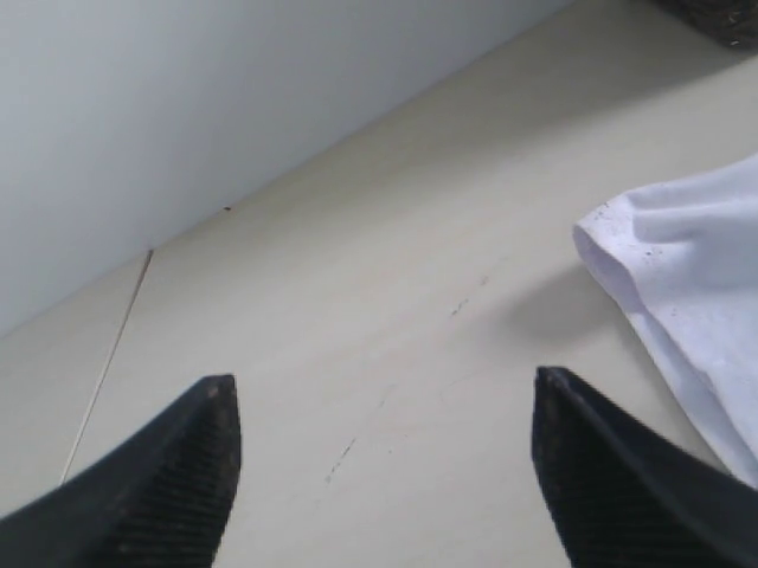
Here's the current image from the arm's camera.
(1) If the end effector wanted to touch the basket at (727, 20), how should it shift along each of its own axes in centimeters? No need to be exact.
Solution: Right by 25 cm; up by 8 cm; forward by 35 cm.
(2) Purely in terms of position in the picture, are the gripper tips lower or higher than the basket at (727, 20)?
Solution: Lower.
